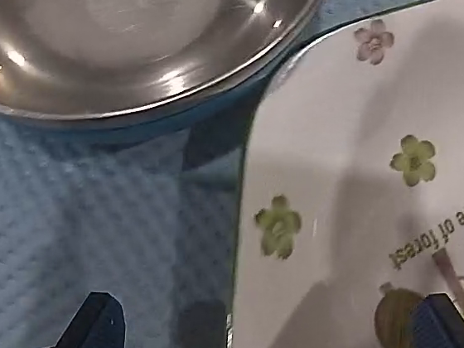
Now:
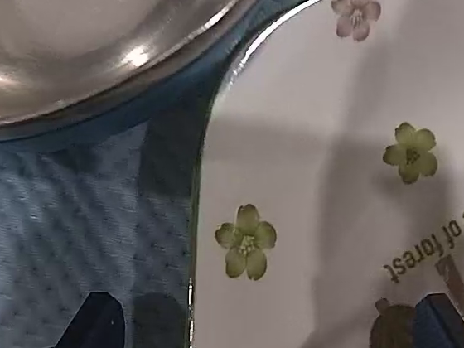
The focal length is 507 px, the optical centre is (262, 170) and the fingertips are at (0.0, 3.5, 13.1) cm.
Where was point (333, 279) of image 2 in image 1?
[345, 263]
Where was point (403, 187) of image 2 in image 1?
[406, 189]
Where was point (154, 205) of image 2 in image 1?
[194, 195]
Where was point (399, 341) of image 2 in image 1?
[401, 322]
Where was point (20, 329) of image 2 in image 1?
[57, 309]
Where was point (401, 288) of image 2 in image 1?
[402, 275]
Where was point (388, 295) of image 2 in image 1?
[391, 280]
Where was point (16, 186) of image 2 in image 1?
[73, 175]
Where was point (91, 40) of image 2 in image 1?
[146, 52]
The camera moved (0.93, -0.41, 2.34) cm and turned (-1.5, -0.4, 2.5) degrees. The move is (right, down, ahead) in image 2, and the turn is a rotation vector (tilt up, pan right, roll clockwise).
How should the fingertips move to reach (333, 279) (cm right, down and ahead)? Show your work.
Match in image 1: (345, 263)
Lens distortion: small
With the camera's turn undone = (345, 263) rotated by (1.5, 0.4, -2.5) degrees = (352, 246)
Disparity in y = 246 - 279 = -33 px
Pixels from centre = 246 - 170 = 76 px
Depth = (focal length * move down - pixels from centre * move ahead) / disparity = (507 * (-0.41) - 76 * 2.34) / (-33) = (-207.87 - 177.84) / (-33) = -385.71 / (-33) = 11.7 cm
Right of the camera = (x - centre x) * depth / focal length = (333 - 262) * 11.7 / 507 = 1.6 cm
Down from the camera = (y - centre y) * depth / focal length = (279 - 170) * 11.7 / 507 = 2.5 cm
From the fingertips = (right, down, depth) - fingertips = (1.6, 2.5, 11.7) - (0.0, 3.5, 13.1) = (1.6, -1.0, -1.4) cm
Between the fingers? maybe
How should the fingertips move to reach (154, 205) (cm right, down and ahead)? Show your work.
Match in image 1: (194, 195)
Lens distortion: small
With the camera's turn undone = (194, 195) rotated by (1.5, 0.4, -2.5) degrees = (199, 185)
Disparity in x = 199 - 154 = 45 px
Pixels from centre = 199 - 262 = -63 px
Depth = (focal length * move right - pixels from centre * move ahead) / disparity = (507 * 0.93 - (-63) * 2.34) / 45 = (471.51 - (-147.42)) / 45 = 618.93 / 45 = 13.8 cm
Right of the camera = (x - centre x) * depth / focal length = (154 - 262) * 13.8 / 507 = -2.9 cm
Down from the camera = (y - centre y) * depth / focal length = (205 - 170) * 13.8 / 507 = 1.0 cm
From the fingertips = (right, down, depth) - fingertips = (-2.9, 1.0, 13.8) - (0.0, 3.5, 13.1) = (-2.9, -2.5, 0.7) cm
Between the fingers? no
